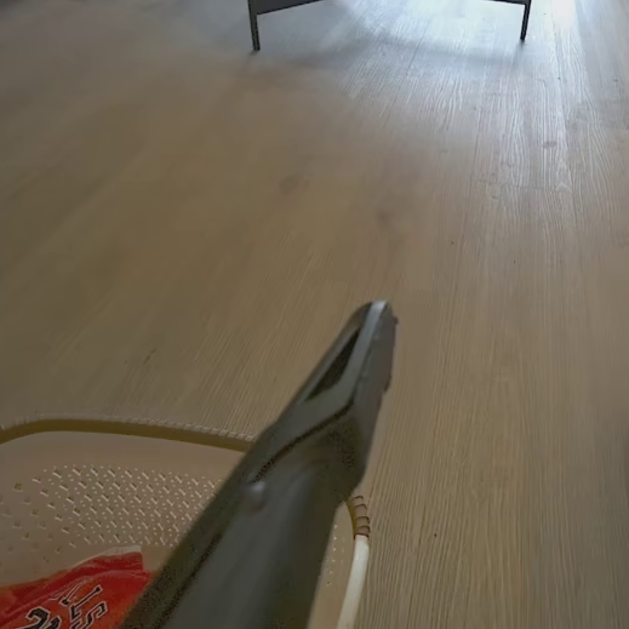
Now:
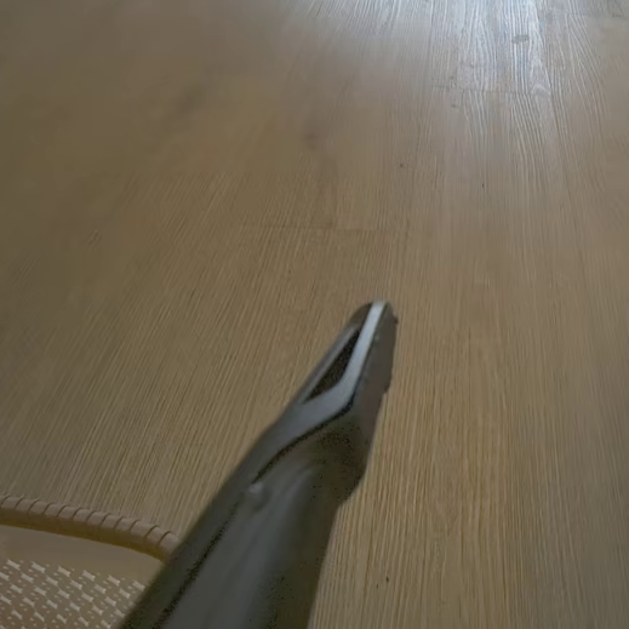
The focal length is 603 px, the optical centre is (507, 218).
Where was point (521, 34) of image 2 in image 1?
[551, 140]
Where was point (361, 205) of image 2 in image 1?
[421, 272]
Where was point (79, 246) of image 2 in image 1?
[213, 288]
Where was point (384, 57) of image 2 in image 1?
[440, 155]
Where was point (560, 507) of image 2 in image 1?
[560, 498]
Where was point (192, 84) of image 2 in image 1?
[291, 169]
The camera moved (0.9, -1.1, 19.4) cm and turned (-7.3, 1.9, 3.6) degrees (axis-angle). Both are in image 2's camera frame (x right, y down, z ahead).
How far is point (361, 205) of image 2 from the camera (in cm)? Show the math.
Same point in image 1: (421, 272)
Lens distortion: small
Without the rotation = (421, 272) rotated by (7.3, -1.9, -3.6) degrees = (402, 201)
Shift in x = 402 - 361 = 41 px
Pixels from centre = 402 - 507 = -105 px
Depth = (focal length × move right - pixels from centre × move ahead) / shift = (603 × 0.9 - (-105) × 19.4) / 41 = (542.7 - (-2037)) / 41 = 2579.7 / 41 = 62.9 cm
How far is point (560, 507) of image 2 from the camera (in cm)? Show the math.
Same point in image 1: (560, 498)
Lens distortion: small
Without the rotation = (560, 498) rotated by (7.3, -1.9, -3.6) degrees = (552, 406)
Shift in y = 406 - 507 = -101 px
Pixels from centre = 406 - 218 = 188 px
Depth = (focal length × move down - pixels from centre × move ahead) / shift = (603 × (-1.1) - 188 × 19.4) / (-101) = (-663.3 - 3647.2) / (-101) = -4310.5 / (-101) = 42.7 cm
